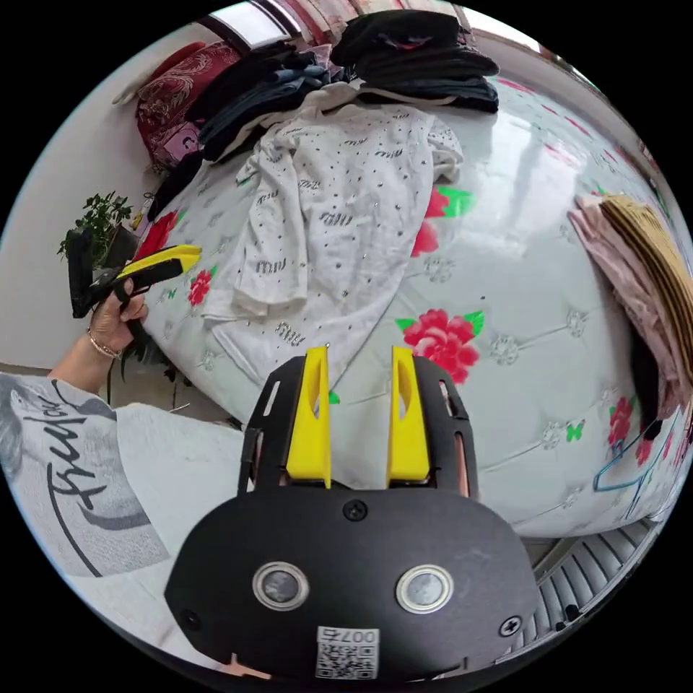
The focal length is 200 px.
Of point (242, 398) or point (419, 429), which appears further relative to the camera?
point (242, 398)

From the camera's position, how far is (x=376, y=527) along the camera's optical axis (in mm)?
40

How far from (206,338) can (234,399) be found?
92 millimetres

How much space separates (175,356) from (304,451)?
0.273 metres

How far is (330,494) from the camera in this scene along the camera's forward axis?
0.048 meters

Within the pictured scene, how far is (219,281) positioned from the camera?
25.1 centimetres

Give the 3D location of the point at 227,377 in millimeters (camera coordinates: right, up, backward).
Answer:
(-151, -28, -225)

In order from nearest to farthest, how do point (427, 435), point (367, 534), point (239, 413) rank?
point (367, 534)
point (427, 435)
point (239, 413)

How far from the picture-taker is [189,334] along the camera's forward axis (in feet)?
0.749

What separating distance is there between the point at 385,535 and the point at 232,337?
26.4 centimetres

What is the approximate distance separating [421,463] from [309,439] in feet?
0.133

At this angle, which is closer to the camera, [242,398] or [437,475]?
[437,475]

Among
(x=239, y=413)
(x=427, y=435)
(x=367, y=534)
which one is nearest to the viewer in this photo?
(x=367, y=534)

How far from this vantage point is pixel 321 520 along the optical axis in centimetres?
4.2

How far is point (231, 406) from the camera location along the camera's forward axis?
0.718ft

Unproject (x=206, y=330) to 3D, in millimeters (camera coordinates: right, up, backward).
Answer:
(-191, 34, -234)

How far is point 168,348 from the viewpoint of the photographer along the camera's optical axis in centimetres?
21.9

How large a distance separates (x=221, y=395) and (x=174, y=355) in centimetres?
9.8

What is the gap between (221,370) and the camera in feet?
0.741

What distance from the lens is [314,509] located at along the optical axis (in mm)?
44

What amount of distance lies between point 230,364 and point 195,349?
60 millimetres

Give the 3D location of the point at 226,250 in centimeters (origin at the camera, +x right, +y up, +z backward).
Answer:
(-19.3, 16.5, -26.3)
